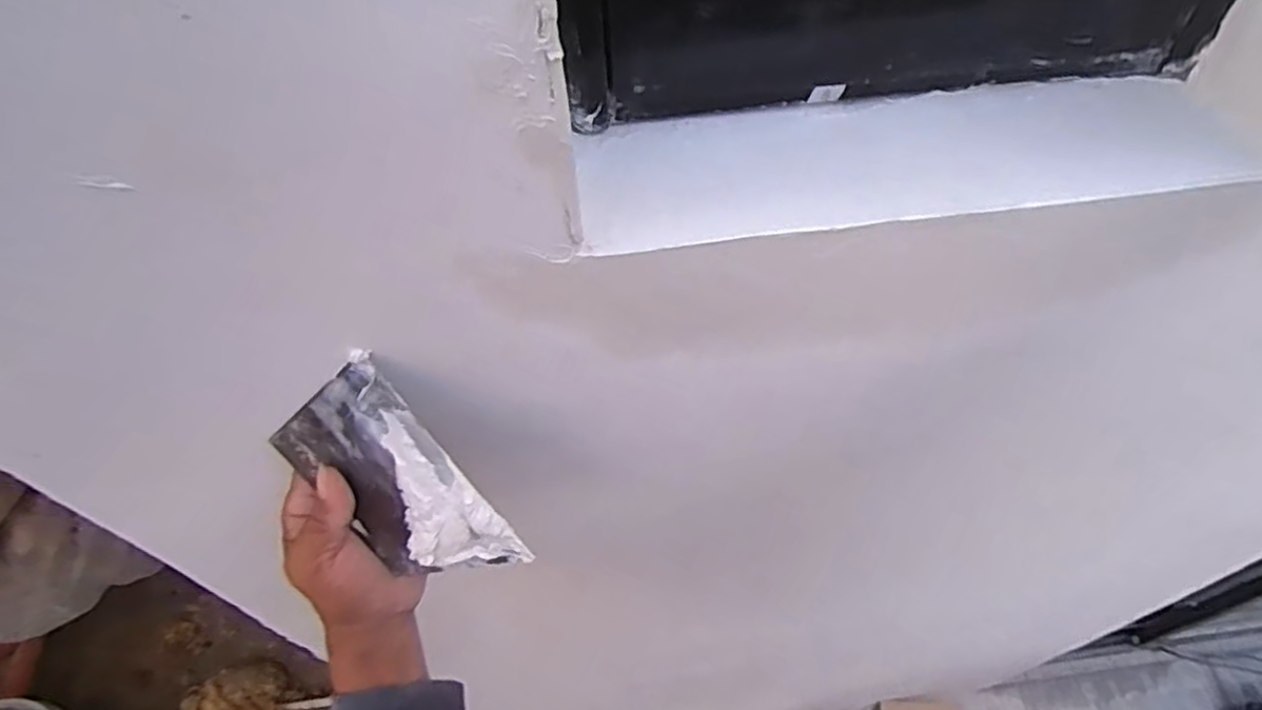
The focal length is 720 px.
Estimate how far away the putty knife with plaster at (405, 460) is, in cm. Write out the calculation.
Endpoints: (353, 350), (527, 563)
Physical span ≈ 15.2 cm
Span in the image = sqrt((527 - 353)^2 + (563 - 350)^2) = 275 px
Distance = focal length * physical span / span in the image = 720 * 15.2 / 275 = 39.8 cm
